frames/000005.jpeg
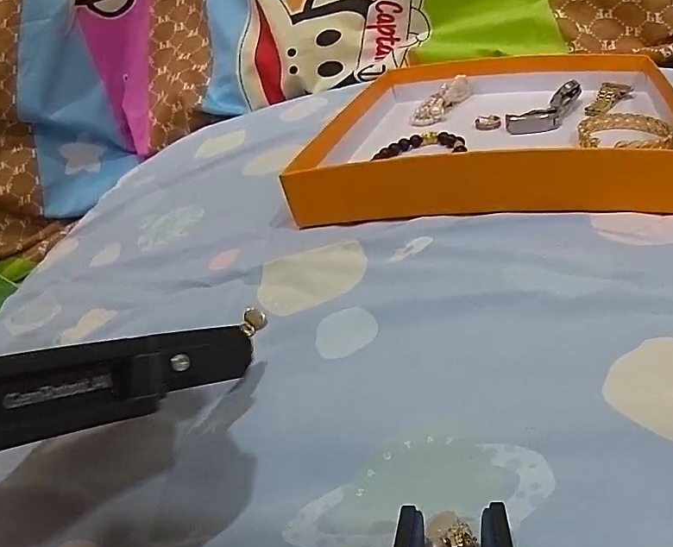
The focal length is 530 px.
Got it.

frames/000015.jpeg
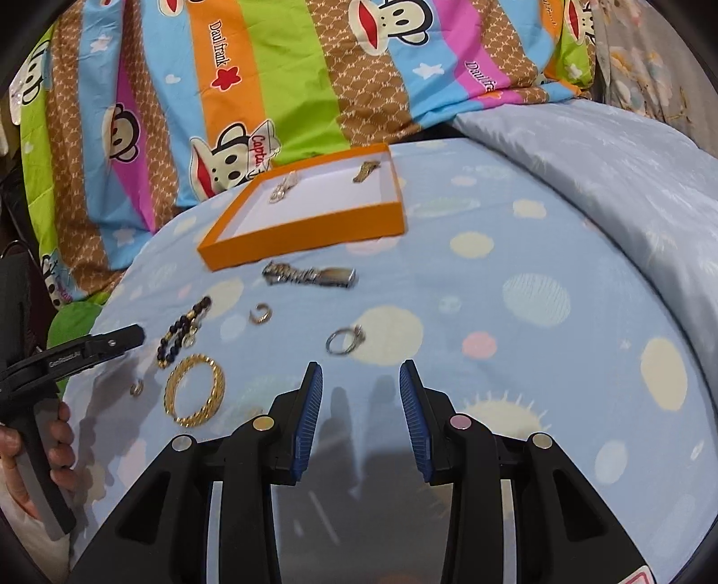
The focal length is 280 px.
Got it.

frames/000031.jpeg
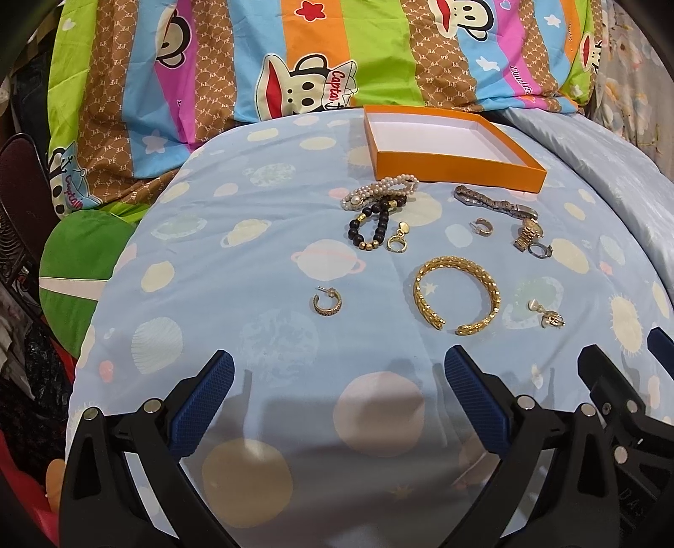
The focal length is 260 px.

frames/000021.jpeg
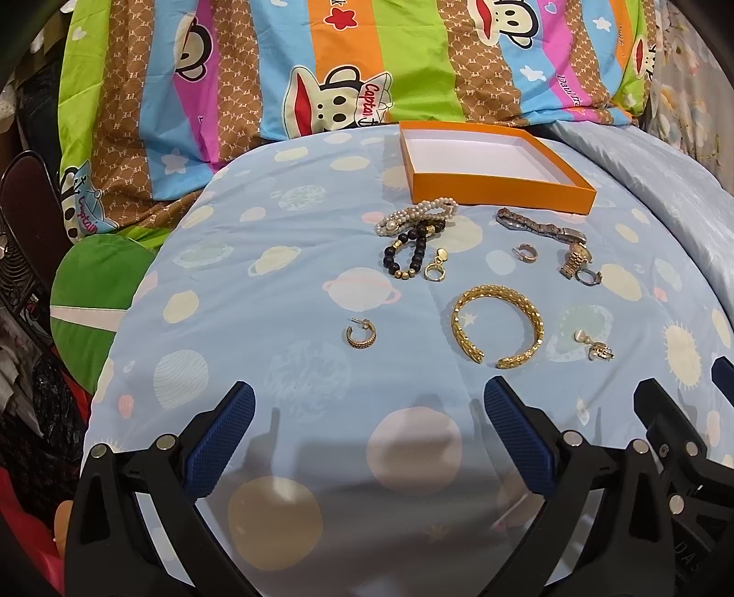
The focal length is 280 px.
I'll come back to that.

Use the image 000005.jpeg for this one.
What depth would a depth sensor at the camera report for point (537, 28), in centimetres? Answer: The estimated depth of point (537, 28) from the camera is 46.5 centimeters.
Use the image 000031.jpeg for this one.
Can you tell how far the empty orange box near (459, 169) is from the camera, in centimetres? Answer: Along the camera's viewing axis, the empty orange box near (459, 169) is 22.8 centimeters out.
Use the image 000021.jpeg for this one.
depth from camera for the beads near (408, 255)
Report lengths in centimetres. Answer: From the look of it, the beads near (408, 255) are 20.9 centimeters from the camera.
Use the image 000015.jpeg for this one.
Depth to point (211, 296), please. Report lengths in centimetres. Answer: Seen from the camera, point (211, 296) lies at a depth of 24.1 centimeters.
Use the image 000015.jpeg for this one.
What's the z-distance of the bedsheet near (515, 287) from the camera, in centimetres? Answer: The depth of the bedsheet near (515, 287) is 16.5 centimeters.
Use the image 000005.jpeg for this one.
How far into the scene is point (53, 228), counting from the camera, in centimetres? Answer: The z-distance from the camera to point (53, 228) is 63.7 centimeters.
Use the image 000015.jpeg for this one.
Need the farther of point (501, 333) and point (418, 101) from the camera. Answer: Of point (501, 333) and point (418, 101), the one with the larger depth is point (418, 101).
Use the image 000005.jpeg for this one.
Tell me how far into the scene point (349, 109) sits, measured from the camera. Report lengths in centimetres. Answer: Seen from the camera, point (349, 109) lies at a depth of 35.3 centimeters.
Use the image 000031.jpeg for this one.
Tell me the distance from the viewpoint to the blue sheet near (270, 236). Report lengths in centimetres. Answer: Measured from the camera, the blue sheet near (270, 236) is 20.5 centimeters away.
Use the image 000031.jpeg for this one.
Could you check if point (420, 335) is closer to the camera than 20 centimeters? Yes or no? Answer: Yes.
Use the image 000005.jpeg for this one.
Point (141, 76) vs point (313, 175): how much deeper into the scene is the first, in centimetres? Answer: The extra depth of point (141, 76) over point (313, 175) is 39.6 centimeters.
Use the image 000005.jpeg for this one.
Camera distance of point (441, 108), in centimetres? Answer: From the lens, point (441, 108) is about 37.0 centimeters away.
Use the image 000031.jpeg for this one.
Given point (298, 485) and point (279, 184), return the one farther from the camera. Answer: From the camera's viewpoint, the farther of point (298, 485) and point (279, 184) is point (279, 184).
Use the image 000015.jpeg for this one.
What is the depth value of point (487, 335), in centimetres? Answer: Along the camera's viewing axis, point (487, 335) is 14.8 centimeters out.
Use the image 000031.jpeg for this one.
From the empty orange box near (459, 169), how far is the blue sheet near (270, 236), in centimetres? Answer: Measured in 3D, the distance from the empty orange box near (459, 169) to the blue sheet near (270, 236) is 19.6 centimeters.
